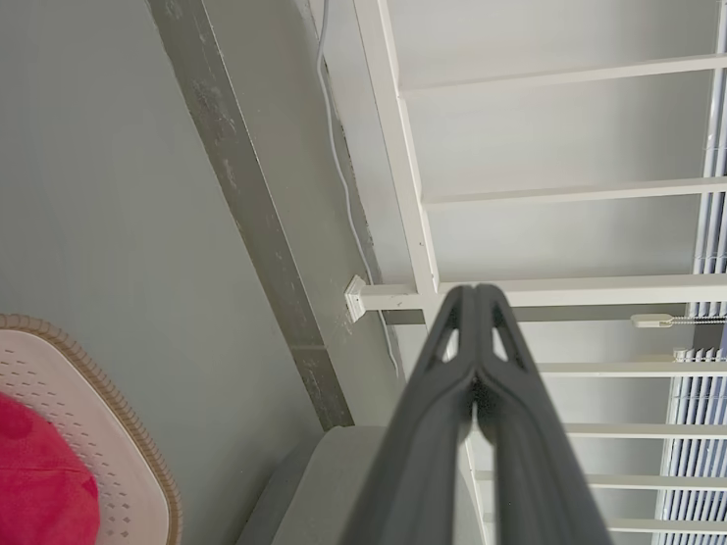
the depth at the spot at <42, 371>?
41 cm.
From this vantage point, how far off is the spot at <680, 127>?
85 cm.
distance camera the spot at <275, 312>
88 cm.
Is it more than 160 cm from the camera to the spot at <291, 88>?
No.
